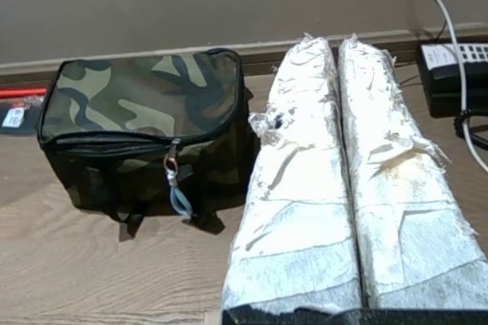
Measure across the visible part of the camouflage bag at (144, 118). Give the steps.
Real size ≈ 26.3 cm
Endpoints: (140, 57), (152, 213)
Size in the image = √((152 - 140)² + (213 - 57)²) = 156 px
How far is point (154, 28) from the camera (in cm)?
105.2
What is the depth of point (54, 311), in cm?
79.1
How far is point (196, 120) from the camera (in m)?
0.818
